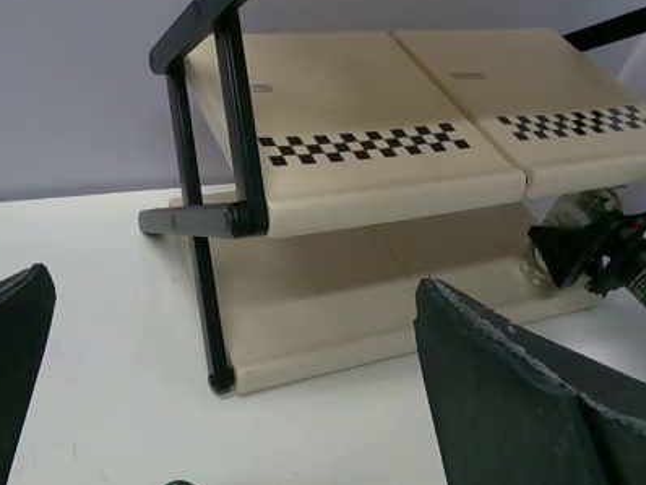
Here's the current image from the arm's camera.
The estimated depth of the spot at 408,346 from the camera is 66.3 centimetres.
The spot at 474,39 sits 71.0 centimetres from the camera.
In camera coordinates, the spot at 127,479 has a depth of 50.9 centimetres.
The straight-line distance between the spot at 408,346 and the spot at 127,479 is 30.1 centimetres.
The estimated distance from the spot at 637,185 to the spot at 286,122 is 36.1 centimetres.
